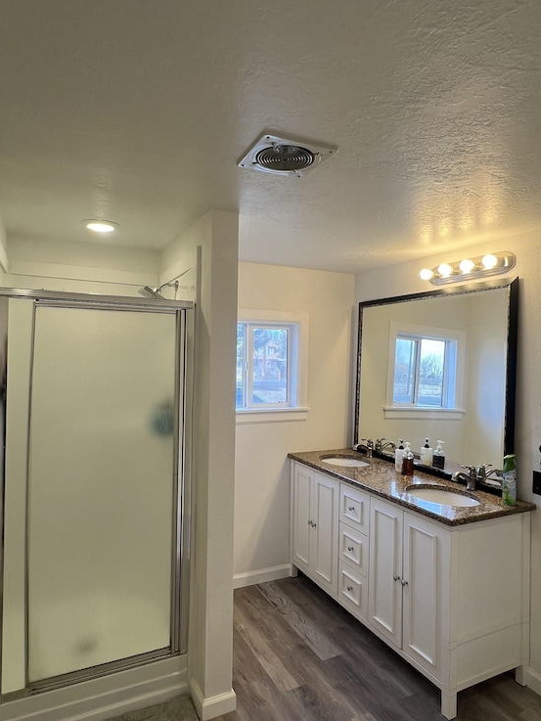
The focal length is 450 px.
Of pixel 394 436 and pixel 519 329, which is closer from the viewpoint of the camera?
pixel 519 329

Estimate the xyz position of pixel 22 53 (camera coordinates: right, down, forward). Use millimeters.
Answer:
(-554, -686, 1010)

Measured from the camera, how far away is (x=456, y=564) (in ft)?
6.84

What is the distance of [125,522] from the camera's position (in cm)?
223

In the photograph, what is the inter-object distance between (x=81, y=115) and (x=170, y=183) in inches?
20.6

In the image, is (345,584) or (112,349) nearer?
(112,349)

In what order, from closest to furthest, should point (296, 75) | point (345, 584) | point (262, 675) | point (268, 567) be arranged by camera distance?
point (296, 75) → point (262, 675) → point (345, 584) → point (268, 567)

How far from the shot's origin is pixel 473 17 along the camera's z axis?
858 mm

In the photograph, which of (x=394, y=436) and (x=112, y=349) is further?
(x=394, y=436)

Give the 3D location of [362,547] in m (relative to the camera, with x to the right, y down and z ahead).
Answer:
(0.55, 1.10, 2.66)

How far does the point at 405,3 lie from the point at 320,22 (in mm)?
164

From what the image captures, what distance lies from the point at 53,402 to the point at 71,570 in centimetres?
79

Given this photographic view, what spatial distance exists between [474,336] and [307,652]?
203 centimetres

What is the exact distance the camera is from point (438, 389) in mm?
2874

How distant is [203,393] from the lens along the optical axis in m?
2.17

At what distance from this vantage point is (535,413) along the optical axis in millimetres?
2264

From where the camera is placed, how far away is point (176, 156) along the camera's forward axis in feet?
4.99

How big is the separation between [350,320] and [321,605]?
2.10 m

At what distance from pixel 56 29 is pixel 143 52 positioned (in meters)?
0.17

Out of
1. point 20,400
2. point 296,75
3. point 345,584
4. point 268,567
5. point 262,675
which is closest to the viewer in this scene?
point 296,75

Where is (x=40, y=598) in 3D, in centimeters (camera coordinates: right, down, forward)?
(-103, 107, 207)

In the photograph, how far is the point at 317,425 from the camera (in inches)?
140

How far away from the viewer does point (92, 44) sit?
97cm
